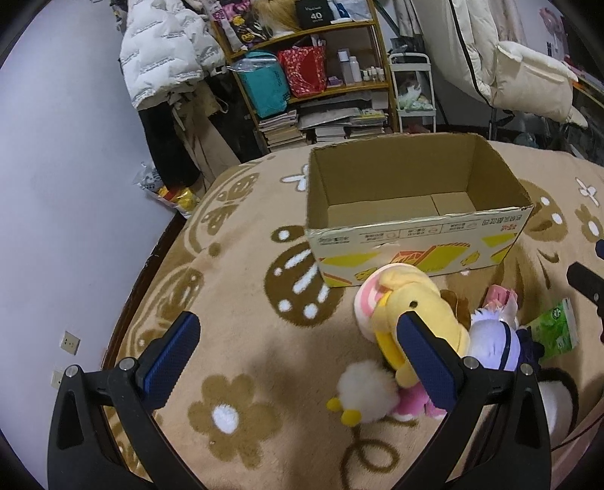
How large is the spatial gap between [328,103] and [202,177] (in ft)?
2.40

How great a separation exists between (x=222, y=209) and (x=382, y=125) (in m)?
0.94

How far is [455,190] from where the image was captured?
303 mm

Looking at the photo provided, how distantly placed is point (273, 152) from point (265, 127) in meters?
0.54

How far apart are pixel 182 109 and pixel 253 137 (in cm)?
41.5

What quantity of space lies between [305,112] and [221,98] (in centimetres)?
44.3

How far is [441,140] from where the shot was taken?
24.1 centimetres

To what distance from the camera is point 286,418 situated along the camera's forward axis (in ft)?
0.63

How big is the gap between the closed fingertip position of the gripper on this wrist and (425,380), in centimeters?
8.0

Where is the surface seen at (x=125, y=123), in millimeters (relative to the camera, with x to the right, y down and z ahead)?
(-894, -634, 825)

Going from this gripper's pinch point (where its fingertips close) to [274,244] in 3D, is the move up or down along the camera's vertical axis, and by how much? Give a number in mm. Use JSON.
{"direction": "up", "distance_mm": 38}

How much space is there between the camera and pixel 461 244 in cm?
19.4

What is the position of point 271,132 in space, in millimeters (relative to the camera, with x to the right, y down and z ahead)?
(-134, -559, 1049)

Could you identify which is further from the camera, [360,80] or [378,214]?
[360,80]

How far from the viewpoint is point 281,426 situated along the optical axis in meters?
0.19

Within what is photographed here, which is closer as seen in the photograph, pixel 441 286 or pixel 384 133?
pixel 441 286

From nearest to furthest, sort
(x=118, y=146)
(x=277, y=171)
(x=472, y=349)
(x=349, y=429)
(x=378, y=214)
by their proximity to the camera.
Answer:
(x=472, y=349) < (x=349, y=429) < (x=378, y=214) < (x=277, y=171) < (x=118, y=146)

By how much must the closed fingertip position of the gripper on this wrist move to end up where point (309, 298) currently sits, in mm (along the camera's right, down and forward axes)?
(13, 29, 151)

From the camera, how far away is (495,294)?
0.627 ft

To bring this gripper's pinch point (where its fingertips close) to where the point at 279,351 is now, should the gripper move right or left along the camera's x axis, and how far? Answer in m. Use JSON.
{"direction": "left", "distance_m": 0.022}

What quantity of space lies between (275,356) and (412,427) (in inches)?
6.72

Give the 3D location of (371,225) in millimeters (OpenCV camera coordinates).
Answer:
(59, -17, 182)

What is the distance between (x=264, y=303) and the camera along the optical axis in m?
0.29

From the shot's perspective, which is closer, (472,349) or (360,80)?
(472,349)

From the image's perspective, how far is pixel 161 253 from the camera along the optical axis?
1140 millimetres

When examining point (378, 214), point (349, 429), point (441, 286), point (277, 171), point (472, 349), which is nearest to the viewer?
point (472, 349)

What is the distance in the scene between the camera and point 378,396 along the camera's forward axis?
15.3 cm
